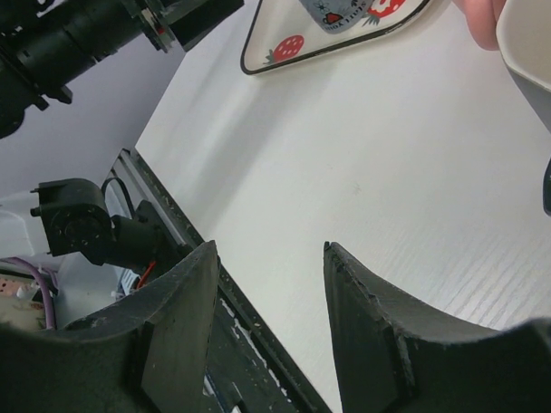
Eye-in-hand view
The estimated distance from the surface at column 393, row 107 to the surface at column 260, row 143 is 16.4 cm.
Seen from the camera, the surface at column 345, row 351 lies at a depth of 10.1 cm.
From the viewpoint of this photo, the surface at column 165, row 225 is 52.7 cm away.
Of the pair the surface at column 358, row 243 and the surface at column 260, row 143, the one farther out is the surface at column 260, row 143.
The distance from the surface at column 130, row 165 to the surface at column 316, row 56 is 41.8 cm.
